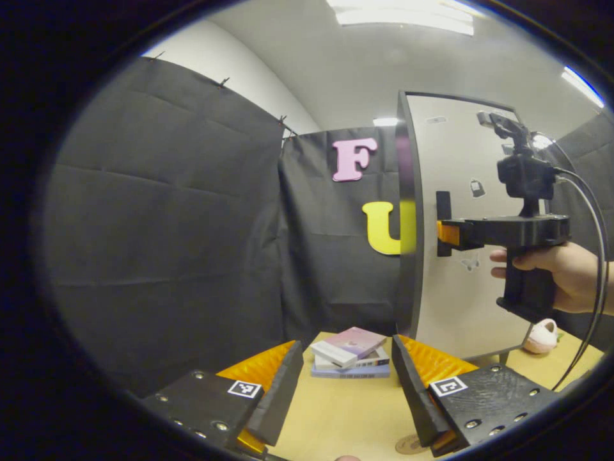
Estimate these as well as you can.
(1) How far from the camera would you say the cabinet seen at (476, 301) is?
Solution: 13.1 inches.
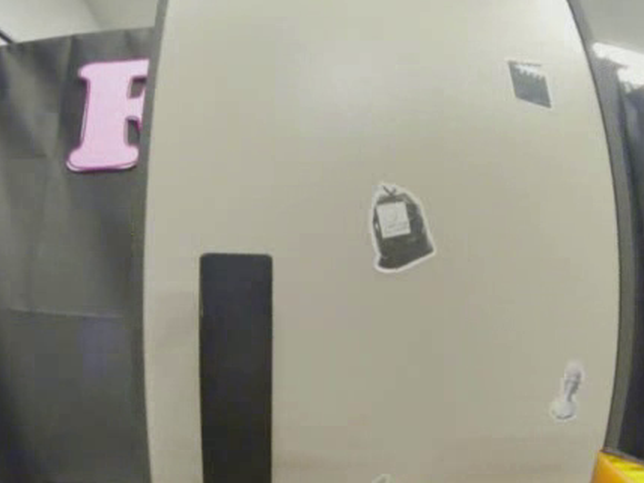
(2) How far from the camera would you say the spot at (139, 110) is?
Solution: 40.7 inches.
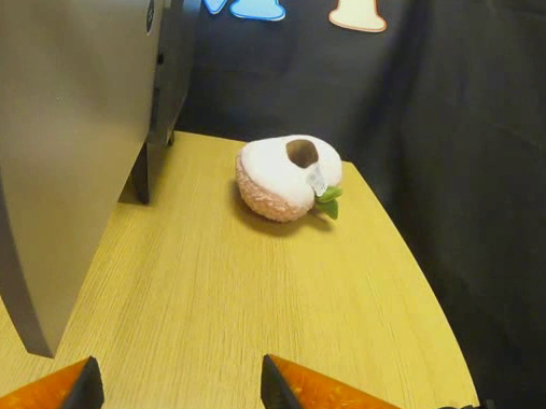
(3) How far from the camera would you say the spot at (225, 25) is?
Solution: 29.8 inches.
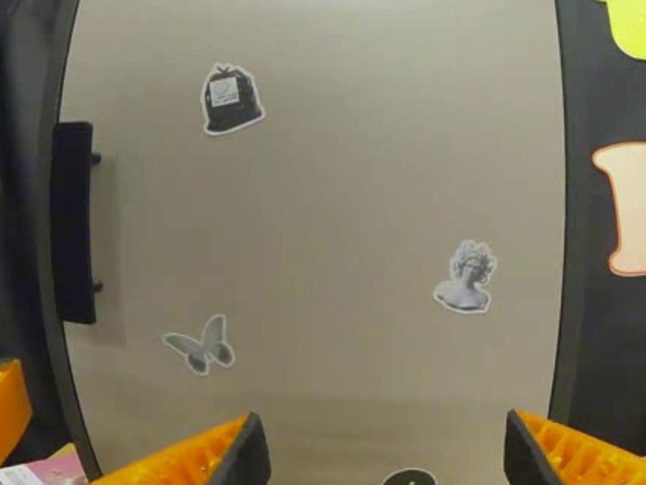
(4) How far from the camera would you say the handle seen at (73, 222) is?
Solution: 11.9 inches.
